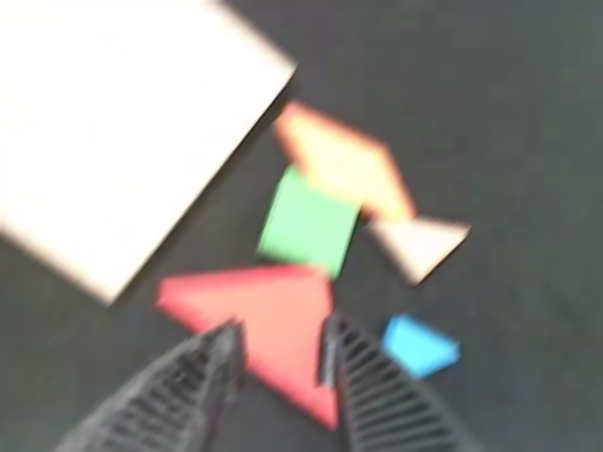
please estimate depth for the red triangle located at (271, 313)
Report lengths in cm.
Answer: Around 19.2 centimeters
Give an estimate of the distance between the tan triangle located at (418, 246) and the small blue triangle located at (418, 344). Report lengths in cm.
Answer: Around 4.3 centimeters
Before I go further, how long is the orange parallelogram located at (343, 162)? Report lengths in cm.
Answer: Around 6.5 centimeters
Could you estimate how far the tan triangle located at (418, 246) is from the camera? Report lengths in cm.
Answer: Around 22.1 centimeters
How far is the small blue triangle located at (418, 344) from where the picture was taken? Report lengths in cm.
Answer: Around 21.2 centimeters
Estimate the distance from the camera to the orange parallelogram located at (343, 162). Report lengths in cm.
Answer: Around 21.2 centimeters
